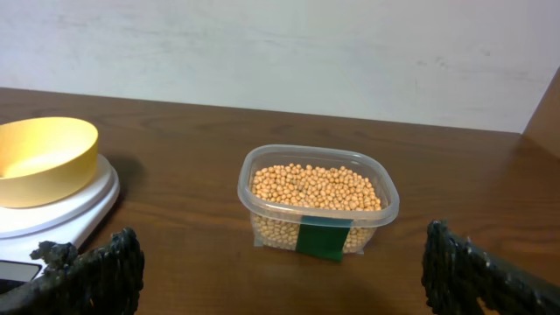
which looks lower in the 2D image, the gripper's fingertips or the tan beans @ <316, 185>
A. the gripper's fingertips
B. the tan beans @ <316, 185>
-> A. the gripper's fingertips
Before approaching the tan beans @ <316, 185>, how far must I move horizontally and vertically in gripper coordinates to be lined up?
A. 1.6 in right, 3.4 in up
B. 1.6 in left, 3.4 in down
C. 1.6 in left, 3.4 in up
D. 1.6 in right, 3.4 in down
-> D. 1.6 in right, 3.4 in down
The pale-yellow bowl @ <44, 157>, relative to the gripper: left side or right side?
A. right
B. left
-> B. left
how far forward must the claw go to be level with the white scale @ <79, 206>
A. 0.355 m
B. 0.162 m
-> B. 0.162 m
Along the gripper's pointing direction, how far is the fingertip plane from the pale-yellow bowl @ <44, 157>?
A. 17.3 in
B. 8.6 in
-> B. 8.6 in
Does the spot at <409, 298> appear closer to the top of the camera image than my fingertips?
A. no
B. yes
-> A. no
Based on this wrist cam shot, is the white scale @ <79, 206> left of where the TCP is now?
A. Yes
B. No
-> A. Yes
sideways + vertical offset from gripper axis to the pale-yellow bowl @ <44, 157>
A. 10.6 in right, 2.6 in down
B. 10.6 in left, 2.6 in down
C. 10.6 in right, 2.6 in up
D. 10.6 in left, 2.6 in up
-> B. 10.6 in left, 2.6 in down
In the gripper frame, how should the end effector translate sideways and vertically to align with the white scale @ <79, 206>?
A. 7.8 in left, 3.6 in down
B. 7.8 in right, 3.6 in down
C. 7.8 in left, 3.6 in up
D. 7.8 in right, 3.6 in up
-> A. 7.8 in left, 3.6 in down
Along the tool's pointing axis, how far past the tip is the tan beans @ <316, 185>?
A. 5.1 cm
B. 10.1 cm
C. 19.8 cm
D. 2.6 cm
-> C. 19.8 cm
